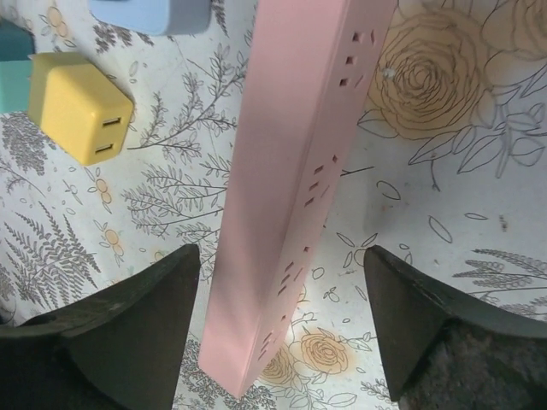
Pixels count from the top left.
Estimate the straight-line distance from the gripper tips to the light blue power strip at (x=155, y=17). (Unit: inches)
It's 4.0 inches.
Find: distance between gripper tips and the yellow plug at (x=79, y=107). (Unit: inches)
approx 4.7 inches
How far does the TCP still need to travel forward to reach the level of the pink power strip at (x=316, y=36), in inches?
0.7 inches along the approach axis.
How big is the sideways gap from the hand to the pink power strip at (x=316, y=36), and which way, in inches?
0.4 inches to the right, approximately.
